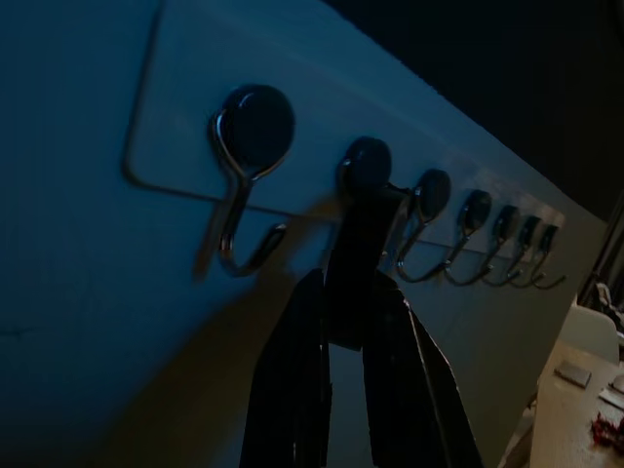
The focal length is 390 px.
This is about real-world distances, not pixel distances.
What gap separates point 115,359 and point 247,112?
0.223 ft

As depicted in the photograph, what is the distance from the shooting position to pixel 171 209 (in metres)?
0.09

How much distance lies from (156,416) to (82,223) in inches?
2.34

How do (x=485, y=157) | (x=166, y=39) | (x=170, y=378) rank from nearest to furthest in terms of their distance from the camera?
(x=166, y=39) → (x=170, y=378) → (x=485, y=157)

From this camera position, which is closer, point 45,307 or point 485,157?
point 45,307

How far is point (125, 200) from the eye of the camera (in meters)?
0.08

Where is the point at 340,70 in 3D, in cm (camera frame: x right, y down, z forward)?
(0.8, -4.6, 10.8)

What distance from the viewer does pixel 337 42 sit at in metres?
0.10

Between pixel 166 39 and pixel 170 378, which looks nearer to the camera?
pixel 166 39

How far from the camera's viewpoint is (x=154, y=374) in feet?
0.34

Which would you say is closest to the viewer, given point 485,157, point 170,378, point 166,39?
point 166,39

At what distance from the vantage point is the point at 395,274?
6.24 inches

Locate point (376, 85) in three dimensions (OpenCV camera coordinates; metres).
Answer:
(0.021, -0.047, 0.121)

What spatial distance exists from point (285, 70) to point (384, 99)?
0.141 feet

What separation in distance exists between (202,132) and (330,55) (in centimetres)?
4.3

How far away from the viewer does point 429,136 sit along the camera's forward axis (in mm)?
149

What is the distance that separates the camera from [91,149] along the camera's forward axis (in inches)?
3.02

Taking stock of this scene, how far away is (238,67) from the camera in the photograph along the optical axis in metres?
0.09

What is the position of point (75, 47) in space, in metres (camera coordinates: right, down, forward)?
(-0.044, -0.035, 0.072)

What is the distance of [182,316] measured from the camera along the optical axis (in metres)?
0.10

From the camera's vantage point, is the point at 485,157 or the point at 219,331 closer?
the point at 219,331

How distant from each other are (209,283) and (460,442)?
69 mm
